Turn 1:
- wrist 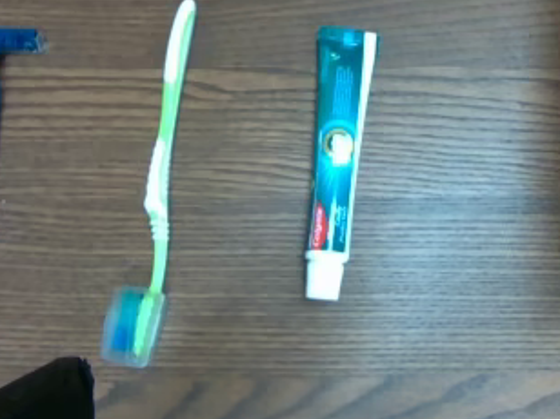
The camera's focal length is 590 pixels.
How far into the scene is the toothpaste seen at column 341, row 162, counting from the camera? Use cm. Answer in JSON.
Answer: {"answer_cm": 29.4}
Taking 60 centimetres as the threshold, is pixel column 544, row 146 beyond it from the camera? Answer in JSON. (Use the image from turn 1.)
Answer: {"answer": false}
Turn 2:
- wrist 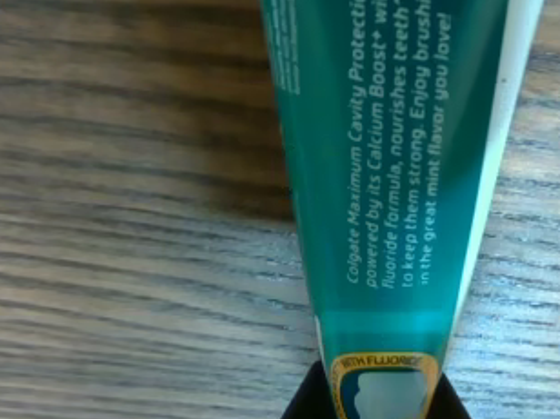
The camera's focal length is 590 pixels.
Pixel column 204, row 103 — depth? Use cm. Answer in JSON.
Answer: {"answer_cm": 7.6}
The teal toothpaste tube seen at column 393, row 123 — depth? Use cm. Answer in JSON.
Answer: {"answer_cm": 5.3}
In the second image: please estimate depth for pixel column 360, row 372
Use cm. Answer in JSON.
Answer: {"answer_cm": 6.7}
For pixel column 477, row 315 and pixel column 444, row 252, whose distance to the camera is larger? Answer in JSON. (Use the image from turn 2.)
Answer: {"answer": "pixel column 477, row 315"}
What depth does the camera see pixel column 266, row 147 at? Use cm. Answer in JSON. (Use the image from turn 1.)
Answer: {"answer_cm": 31.6}
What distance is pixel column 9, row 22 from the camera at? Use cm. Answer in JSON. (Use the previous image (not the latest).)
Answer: {"answer_cm": 34.0}
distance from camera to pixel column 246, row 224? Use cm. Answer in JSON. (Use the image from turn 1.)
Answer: {"answer_cm": 31.1}
